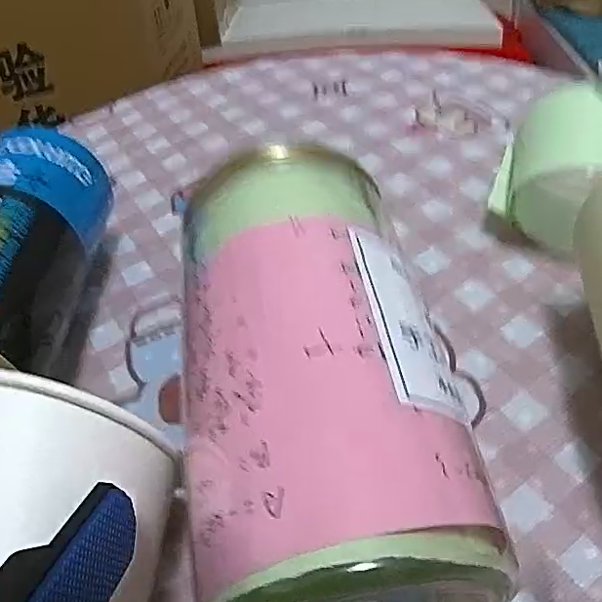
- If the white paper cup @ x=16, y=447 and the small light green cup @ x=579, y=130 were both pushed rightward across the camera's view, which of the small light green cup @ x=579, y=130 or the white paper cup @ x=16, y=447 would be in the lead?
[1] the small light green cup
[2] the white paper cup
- [1] the small light green cup
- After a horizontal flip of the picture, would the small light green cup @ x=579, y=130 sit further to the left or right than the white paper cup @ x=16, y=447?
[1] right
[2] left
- [2] left
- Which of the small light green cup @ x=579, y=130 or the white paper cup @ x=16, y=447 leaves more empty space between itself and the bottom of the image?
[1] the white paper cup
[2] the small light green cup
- [2] the small light green cup
